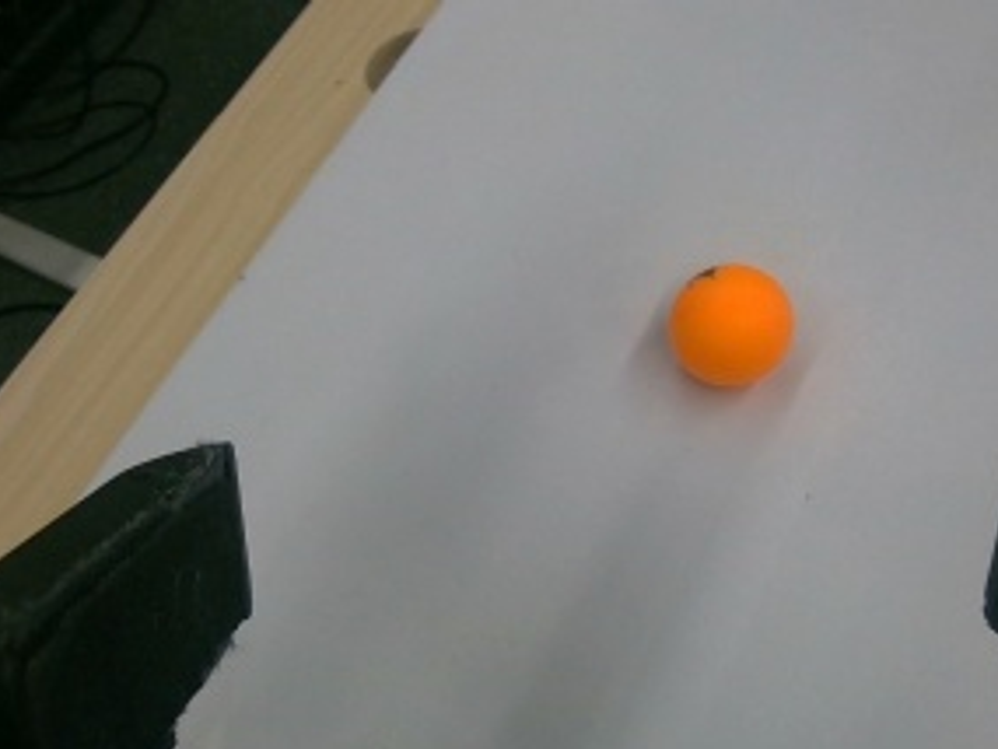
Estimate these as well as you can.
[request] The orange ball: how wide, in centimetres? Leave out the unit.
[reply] 4.0
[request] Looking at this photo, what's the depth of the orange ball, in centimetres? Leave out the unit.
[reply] 23.7
